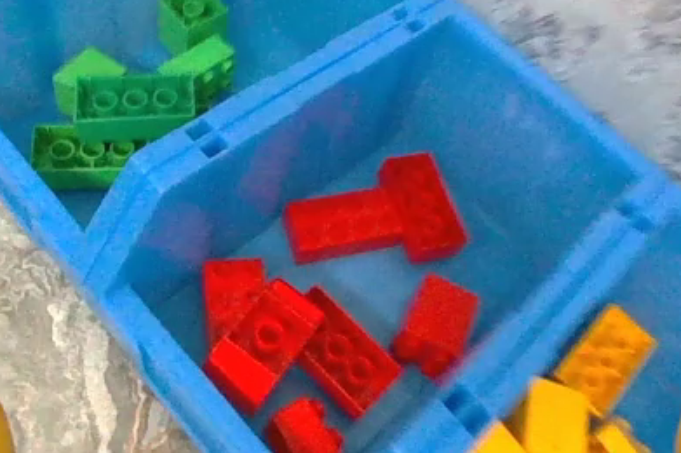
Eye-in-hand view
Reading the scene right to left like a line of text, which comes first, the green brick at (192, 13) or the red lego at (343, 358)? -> the red lego
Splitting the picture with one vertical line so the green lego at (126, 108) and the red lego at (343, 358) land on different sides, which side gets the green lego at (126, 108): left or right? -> left
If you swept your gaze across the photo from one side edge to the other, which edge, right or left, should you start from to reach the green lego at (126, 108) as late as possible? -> right
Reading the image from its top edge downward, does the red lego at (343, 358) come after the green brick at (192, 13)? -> yes
